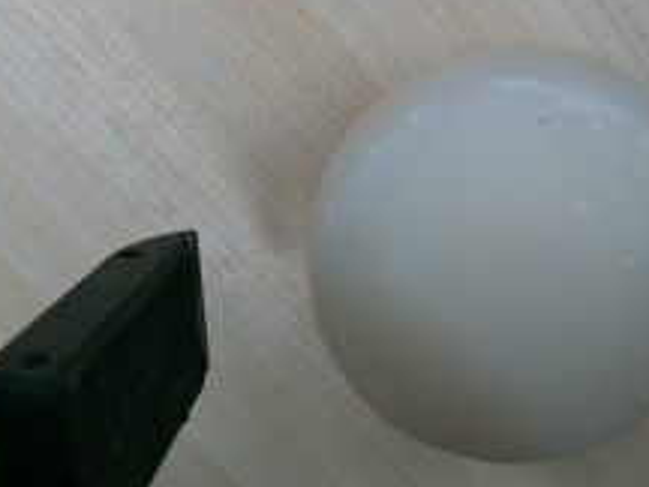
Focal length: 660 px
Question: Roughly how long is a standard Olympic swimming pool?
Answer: 50 metres

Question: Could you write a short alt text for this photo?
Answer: A smooth, whitish rounded object sits on a pale wood-grain surface near a dark gripper finger.

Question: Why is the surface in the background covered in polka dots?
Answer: It isn't; it has streaky, grain-like lines.

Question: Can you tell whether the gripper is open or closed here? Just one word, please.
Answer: Unclear

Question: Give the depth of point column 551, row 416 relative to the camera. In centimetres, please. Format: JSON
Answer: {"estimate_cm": 9.9}

